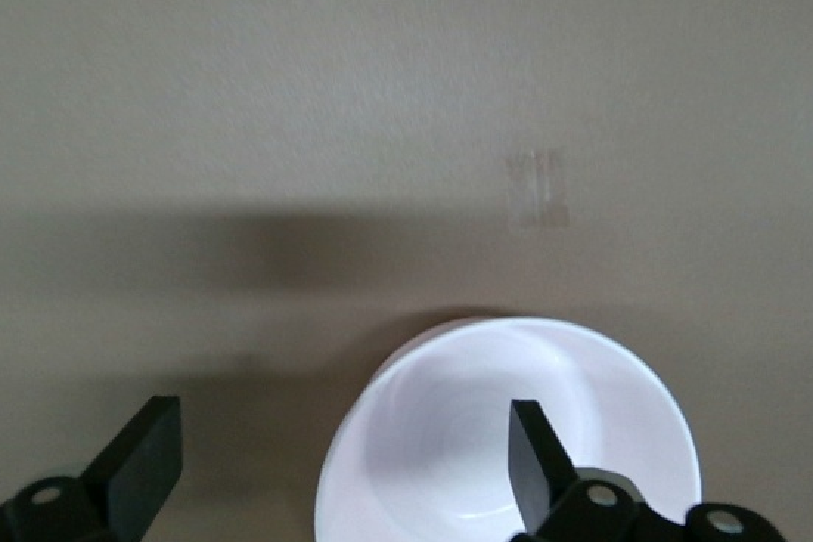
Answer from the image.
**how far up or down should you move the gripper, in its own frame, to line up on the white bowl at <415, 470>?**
Move the gripper 4.5 centimeters down.

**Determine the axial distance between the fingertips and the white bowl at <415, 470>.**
Close to 4.6 centimeters.

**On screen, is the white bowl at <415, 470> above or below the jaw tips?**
In the image, the white bowl at <415, 470> is below the jaw tips.

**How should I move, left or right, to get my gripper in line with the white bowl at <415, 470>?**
The answer is right.

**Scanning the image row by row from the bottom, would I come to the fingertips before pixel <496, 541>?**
No.

